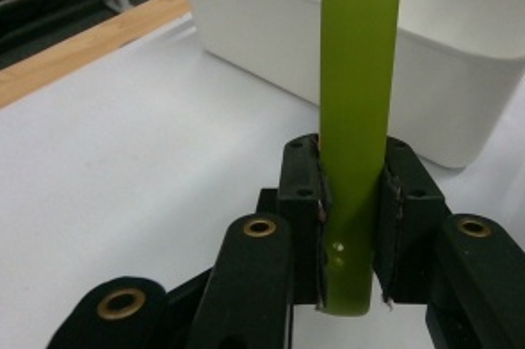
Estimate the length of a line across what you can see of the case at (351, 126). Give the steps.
Actual size ≈ 1.5 cm
Edges: (321, 126), (387, 128)
Apparent size = √((387 − 321)² + (128 − 126)²) = 66 px
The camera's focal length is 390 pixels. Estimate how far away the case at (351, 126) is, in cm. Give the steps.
Distance from the camera = focal length × actual size ÷ apparent size = 390 × 1.5 ÷ 66 = 8.9 cm
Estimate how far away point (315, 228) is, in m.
0.08
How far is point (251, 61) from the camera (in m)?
0.32
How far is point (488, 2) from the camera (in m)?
0.26
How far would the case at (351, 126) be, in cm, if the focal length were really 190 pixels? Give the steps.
Distance from the camera = focal length × actual size ÷ apparent size = 190 × 1.5 ÷ 66 = 4.3 cm
